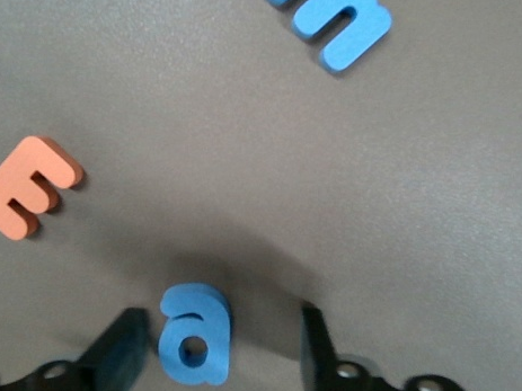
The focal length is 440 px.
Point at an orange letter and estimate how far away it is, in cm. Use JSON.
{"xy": [16, 193], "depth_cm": 13.8}
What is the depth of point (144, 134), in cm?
14.4
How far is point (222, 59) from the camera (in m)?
0.141
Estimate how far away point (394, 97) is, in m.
0.144
